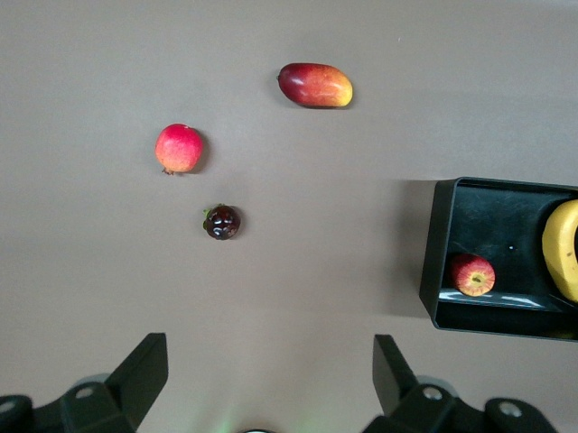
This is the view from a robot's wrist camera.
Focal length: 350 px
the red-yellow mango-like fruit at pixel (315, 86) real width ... 6.7 cm
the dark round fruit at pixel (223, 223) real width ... 6.0 cm
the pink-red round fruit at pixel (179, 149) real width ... 7.7 cm
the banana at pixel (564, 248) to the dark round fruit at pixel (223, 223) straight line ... 57.2 cm
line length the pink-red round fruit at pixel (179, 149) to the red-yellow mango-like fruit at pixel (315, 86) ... 23.8 cm
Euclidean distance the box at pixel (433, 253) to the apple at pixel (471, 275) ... 6.9 cm
